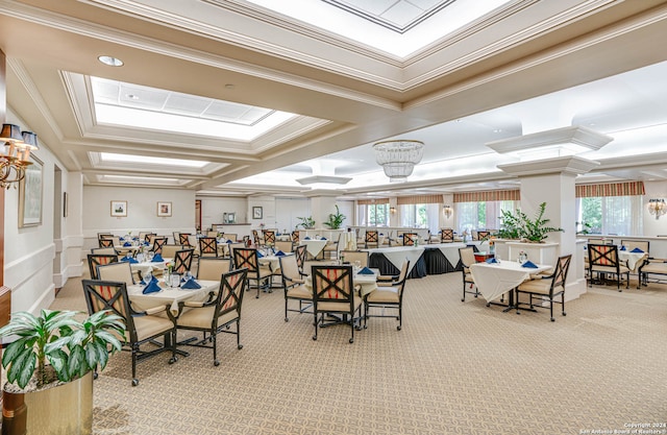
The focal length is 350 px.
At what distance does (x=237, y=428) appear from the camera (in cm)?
249

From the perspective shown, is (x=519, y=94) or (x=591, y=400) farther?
(x=519, y=94)

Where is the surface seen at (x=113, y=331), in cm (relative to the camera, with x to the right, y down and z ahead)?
(-208, 107, 334)

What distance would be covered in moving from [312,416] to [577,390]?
7.40 ft

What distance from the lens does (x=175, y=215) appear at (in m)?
14.2

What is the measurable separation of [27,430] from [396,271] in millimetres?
6730

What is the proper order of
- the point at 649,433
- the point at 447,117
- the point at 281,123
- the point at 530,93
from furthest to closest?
the point at 281,123 > the point at 447,117 > the point at 530,93 > the point at 649,433

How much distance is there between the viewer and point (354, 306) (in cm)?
429

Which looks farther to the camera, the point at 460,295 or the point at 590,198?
the point at 590,198

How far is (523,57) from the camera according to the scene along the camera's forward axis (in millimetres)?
2814

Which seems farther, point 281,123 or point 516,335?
point 281,123

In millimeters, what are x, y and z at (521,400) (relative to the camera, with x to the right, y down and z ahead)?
(1511, 1465, 2842)

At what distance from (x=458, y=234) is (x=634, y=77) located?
12294mm

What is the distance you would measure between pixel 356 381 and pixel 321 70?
2.74 m

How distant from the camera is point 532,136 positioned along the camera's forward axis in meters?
5.59

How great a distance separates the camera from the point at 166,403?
2.82 metres

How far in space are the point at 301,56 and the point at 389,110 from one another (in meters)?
1.32

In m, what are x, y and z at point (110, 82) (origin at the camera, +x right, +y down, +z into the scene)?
(-2.76, -1.67, 4.39)

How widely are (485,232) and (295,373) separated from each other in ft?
36.7

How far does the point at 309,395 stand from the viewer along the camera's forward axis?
2.93 meters

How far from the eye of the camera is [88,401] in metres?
2.26

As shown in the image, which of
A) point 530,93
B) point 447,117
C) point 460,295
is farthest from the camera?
point 460,295

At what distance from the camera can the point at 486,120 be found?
600cm
